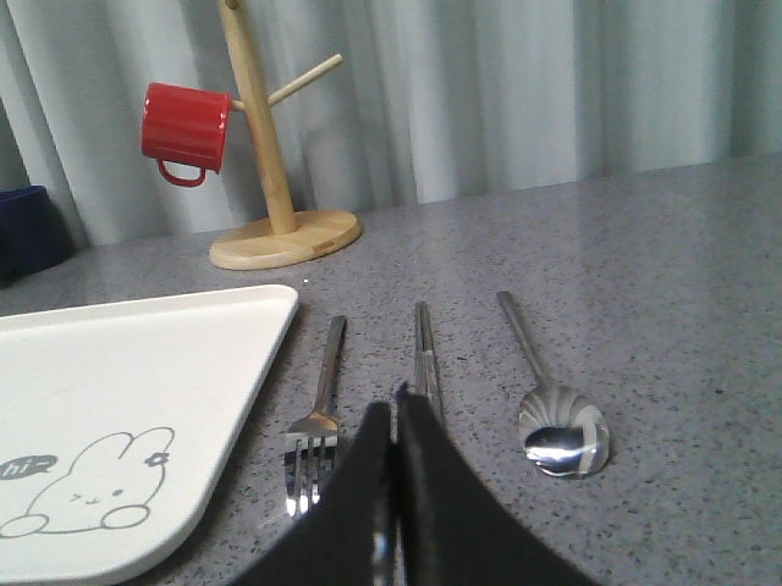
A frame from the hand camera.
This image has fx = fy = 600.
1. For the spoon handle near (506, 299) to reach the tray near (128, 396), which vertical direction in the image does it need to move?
down
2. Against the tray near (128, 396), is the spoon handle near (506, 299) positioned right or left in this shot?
right
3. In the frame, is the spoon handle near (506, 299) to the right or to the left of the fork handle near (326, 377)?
right
